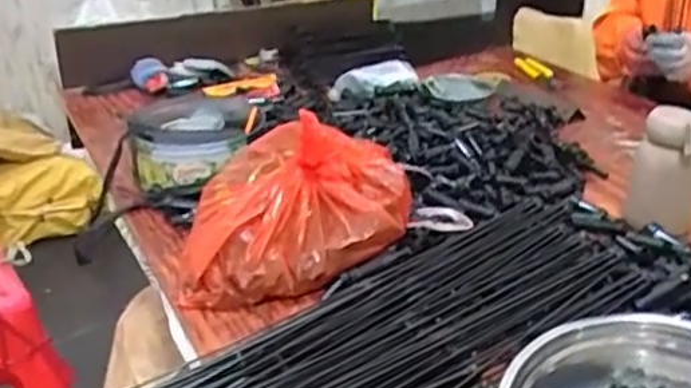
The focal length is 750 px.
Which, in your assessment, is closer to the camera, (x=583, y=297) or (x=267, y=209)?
(x=583, y=297)

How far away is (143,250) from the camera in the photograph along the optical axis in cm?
90.2

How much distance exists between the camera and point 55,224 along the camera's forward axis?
2391 millimetres

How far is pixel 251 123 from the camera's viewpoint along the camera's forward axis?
3.538 feet

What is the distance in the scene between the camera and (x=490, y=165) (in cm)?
101.0

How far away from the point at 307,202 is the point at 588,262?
0.30 m

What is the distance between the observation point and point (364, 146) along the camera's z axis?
0.89m

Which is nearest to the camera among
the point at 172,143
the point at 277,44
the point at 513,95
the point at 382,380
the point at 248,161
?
the point at 382,380

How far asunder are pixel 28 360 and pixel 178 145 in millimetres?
541

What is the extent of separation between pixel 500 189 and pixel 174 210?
41.3 cm

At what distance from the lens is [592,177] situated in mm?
1034

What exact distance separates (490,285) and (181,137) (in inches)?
19.66

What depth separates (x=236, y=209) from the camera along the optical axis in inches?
32.51

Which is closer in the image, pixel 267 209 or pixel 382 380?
pixel 382 380

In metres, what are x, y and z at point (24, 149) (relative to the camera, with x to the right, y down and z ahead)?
(-1.006, -0.140, 2.379)

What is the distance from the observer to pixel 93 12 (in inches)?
101.10

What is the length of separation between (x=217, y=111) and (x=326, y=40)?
0.51m

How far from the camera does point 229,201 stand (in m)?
0.84

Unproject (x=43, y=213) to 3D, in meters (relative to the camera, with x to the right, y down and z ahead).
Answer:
(-0.943, 0.061, 2.364)

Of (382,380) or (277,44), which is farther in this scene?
(277,44)

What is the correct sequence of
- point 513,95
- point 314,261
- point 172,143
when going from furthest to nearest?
point 513,95 → point 172,143 → point 314,261

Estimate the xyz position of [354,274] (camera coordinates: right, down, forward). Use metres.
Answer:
(0.009, 0.084, 0.775)

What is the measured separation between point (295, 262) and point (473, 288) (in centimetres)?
18.6
